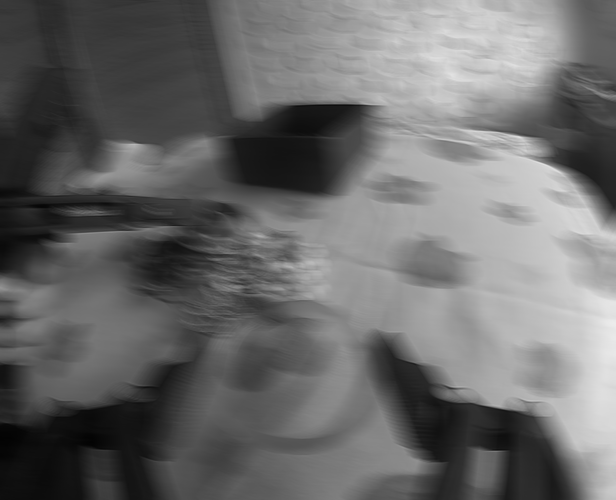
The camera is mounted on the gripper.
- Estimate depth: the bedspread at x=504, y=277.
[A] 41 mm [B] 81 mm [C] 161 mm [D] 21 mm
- C
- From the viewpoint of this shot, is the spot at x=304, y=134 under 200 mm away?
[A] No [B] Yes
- A
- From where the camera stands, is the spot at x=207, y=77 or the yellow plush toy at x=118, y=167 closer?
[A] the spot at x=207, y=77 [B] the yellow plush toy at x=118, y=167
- B
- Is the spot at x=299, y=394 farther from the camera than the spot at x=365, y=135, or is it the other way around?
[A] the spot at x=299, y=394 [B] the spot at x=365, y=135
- B
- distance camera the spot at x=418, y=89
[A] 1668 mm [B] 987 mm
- A
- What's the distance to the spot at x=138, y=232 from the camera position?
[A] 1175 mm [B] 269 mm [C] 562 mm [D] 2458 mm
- B
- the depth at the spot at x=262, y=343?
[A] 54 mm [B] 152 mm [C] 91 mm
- B
